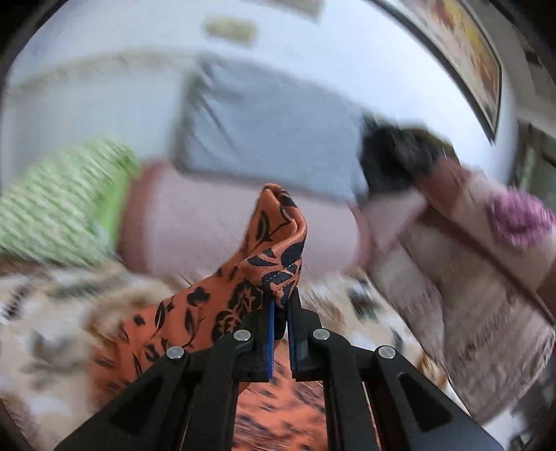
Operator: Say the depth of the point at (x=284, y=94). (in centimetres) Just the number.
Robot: 54.9
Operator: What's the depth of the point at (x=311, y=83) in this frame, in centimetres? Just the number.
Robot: 60.9
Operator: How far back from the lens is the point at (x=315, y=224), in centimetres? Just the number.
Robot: 63.3
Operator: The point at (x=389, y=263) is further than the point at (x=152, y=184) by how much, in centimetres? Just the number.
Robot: 20.9
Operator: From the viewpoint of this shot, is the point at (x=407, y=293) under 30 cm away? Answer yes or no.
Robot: No
